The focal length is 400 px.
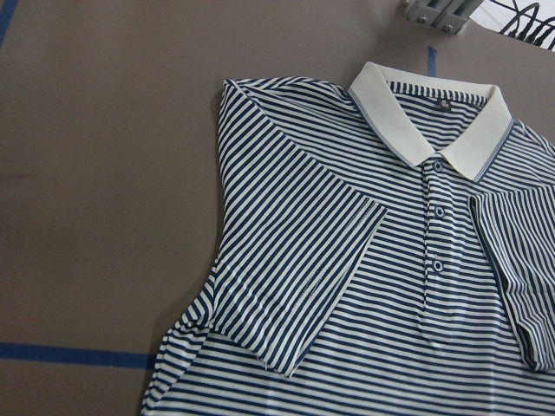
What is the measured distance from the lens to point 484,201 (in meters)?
0.39

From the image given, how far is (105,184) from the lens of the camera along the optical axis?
30.4cm

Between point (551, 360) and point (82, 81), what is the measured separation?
46.1 centimetres

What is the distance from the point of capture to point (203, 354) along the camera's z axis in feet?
0.94

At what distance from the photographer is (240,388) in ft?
0.93

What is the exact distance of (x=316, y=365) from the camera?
0.30 metres

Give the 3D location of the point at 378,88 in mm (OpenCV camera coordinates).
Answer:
(95, -115, 381)

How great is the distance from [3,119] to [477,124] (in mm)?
424

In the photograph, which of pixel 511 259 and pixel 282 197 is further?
pixel 511 259

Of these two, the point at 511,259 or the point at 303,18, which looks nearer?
the point at 511,259

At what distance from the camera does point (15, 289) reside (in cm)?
26.7

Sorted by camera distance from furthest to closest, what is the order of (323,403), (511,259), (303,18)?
(303,18), (511,259), (323,403)

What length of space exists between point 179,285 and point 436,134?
0.951ft

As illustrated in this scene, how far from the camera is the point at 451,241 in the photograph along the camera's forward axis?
362mm

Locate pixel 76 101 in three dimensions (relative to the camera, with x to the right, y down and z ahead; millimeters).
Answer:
(-159, -86, 318)

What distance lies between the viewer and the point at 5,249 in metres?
0.27

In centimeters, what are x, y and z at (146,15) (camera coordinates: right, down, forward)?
(-11.7, -17.5, 36.0)

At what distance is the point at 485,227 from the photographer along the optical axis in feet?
1.25

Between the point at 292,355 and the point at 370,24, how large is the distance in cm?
34.7

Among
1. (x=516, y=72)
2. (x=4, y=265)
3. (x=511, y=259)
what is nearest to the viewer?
(x=4, y=265)

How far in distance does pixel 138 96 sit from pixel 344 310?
242 millimetres

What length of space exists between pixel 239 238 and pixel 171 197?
0.06 m
